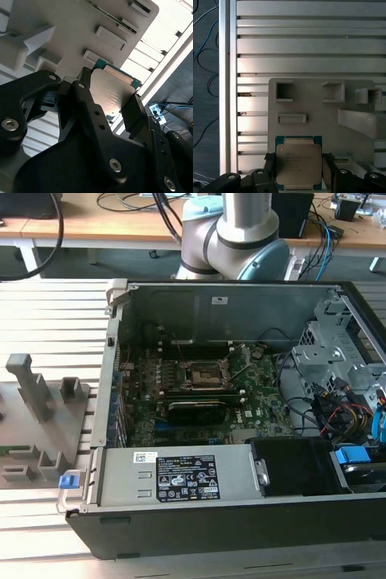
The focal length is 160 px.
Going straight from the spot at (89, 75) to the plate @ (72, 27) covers 7.2 in.
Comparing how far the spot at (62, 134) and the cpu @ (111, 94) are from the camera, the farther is the cpu @ (111, 94).
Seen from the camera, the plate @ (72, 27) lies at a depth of 11.0 in.
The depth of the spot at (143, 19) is 10.5 in.
